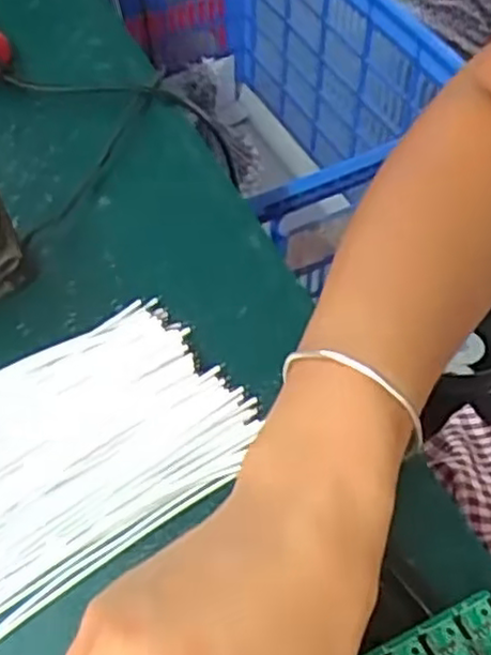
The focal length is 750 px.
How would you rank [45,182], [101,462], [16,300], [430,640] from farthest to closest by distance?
1. [45,182]
2. [16,300]
3. [101,462]
4. [430,640]

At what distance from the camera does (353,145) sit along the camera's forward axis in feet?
4.02

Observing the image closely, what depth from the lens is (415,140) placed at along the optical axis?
0.35 metres

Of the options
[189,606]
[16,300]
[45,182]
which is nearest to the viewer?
[189,606]

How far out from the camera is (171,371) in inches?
13.17

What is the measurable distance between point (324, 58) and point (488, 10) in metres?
0.55

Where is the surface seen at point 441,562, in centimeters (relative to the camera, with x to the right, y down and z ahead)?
(7.8, 9.3, 29.3)

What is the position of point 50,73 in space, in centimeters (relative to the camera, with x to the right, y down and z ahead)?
(-12.1, -15.6, 48.0)

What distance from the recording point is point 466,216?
1.100ft

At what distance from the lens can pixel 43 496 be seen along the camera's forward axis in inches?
12.08

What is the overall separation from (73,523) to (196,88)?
109.6 centimetres

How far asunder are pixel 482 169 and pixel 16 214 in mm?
241

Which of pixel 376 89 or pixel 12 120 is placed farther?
pixel 376 89

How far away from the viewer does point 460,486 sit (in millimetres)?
417

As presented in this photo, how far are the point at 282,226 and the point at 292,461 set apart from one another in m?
0.67

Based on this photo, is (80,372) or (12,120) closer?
(80,372)

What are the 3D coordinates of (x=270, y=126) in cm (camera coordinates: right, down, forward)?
(4.5, -38.9, 153.9)

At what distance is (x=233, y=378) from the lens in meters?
0.34

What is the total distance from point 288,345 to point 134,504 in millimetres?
106

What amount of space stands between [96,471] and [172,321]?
0.284 ft

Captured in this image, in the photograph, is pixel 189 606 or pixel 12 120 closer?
pixel 189 606

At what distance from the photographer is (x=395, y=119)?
3.665 ft

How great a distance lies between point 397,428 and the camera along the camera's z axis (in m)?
0.25
